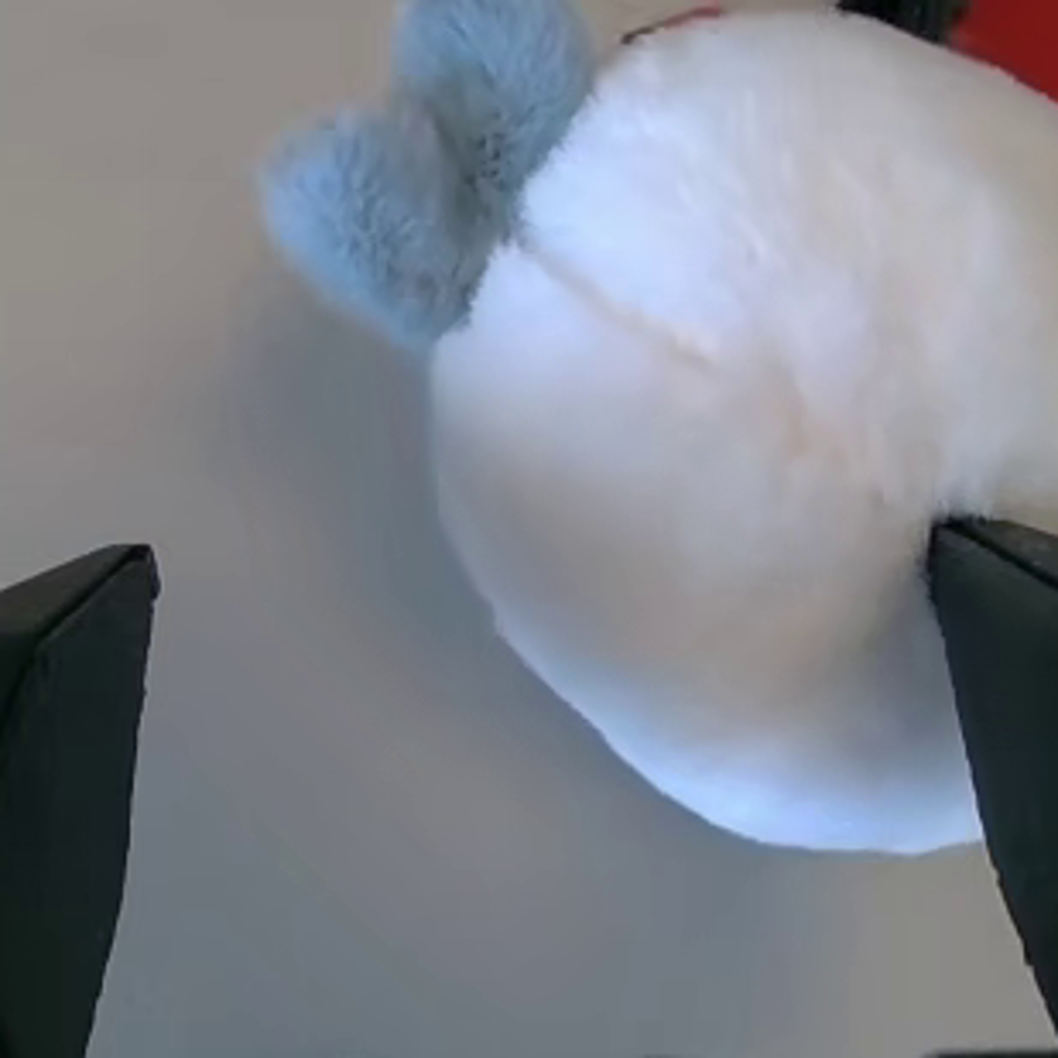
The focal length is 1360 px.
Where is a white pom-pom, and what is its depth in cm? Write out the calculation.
Pixel: (857, 508)
Edges: (493, 625), (1028, 90)
Span in the image = sqrt((1028 - 493)^2 + (625 - 90)^2) = 757 px
True span ≈ 6.9 cm
Depth = focal length * true span / span in the image = 1360 * 6.9 / 757 = 12.4 cm
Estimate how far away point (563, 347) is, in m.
0.120
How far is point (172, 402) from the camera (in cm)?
17.7
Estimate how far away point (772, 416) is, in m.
0.114
